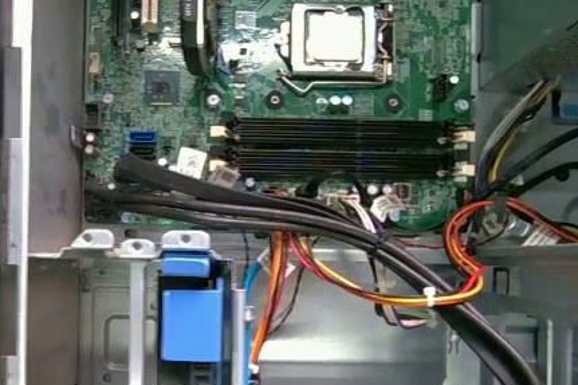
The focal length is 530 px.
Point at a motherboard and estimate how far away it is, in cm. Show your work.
Position in the image: (260, 61)
Edges: (85, 78), (471, 82)
Apparent span = √((471 − 85)² + (82 − 78)²) = 386 px
Physical span ≈ 24.4 cm
Distance from the camera = focal length × physical span ÷ apparent span = 530 × 24.4 ÷ 386 = 33.5 cm
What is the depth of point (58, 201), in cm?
29.2
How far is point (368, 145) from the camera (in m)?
0.331
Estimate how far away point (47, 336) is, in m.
0.279
